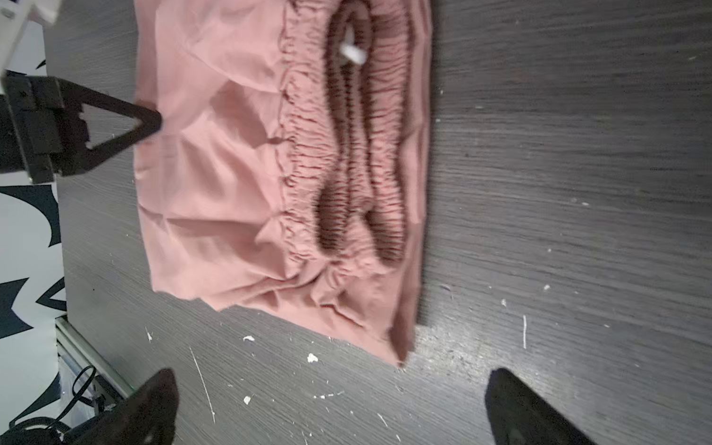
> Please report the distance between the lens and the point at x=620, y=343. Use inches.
Approximately 5.9 in
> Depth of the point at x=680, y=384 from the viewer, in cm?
Approximately 14.1 cm
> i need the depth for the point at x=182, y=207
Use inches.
Approximately 9.5 in
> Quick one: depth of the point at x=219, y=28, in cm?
Approximately 19.3 cm
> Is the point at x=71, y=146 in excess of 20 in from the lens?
No
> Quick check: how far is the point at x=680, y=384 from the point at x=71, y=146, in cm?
Approximately 36.9 cm
